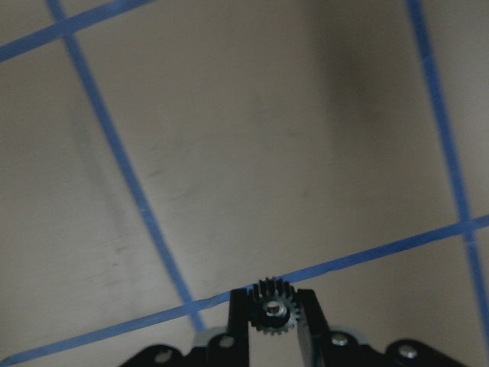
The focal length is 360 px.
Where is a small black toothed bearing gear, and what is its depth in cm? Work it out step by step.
Position in the image: (273, 302)
Edge pixels: (272, 278), (276, 333)
Apparent size = sqrt((276 - 272)^2 + (333 - 278)^2) = 55 px
Physical size ≈ 2.2 cm
Depth = focal length * physical size / apparent size = 360 * 2.2 / 55 = 14.4 cm
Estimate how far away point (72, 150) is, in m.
0.28
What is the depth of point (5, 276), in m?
0.30
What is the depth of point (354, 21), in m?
0.25
